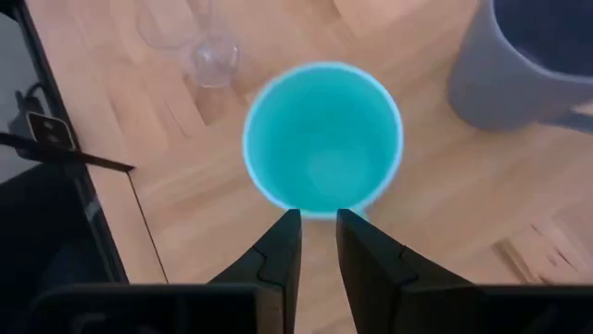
If the cyan mug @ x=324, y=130 should be pushed away from the handle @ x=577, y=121, do the fingers go on its left or right side in the camera image?
right
If a divider were set up midway between the cyan mug and the handle, which compartment would the cyan mug end up in, from the camera's view: left or right?
left
